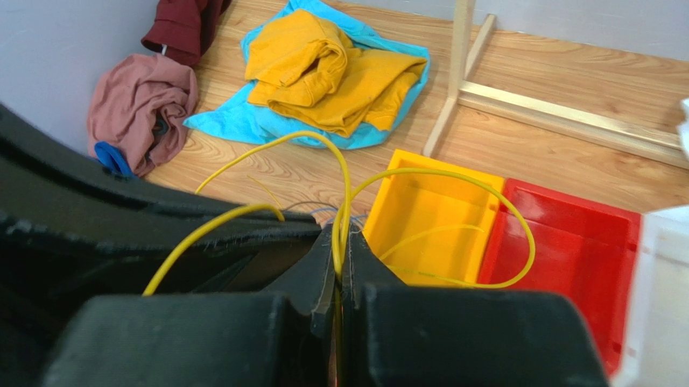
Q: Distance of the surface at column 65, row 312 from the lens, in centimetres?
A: Its depth is about 7.8 cm.
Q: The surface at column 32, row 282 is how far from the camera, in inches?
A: Estimated at 2.7 in.
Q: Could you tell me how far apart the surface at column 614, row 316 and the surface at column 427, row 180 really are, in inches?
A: I get 8.6 in.
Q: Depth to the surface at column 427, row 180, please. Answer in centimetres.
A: I'd say 42.0 cm.
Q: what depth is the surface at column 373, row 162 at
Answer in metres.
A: The surface at column 373, row 162 sits about 0.482 m away.
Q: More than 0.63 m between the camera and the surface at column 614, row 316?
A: No.
